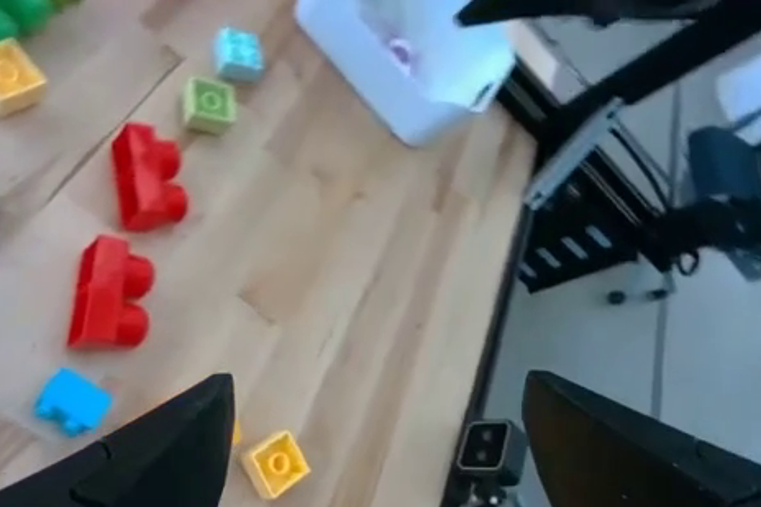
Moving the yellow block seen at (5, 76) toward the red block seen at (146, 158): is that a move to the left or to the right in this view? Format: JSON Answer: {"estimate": "right"}
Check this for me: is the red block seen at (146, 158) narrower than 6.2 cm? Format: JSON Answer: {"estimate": true}
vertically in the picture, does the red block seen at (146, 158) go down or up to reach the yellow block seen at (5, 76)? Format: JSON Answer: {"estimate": "up"}
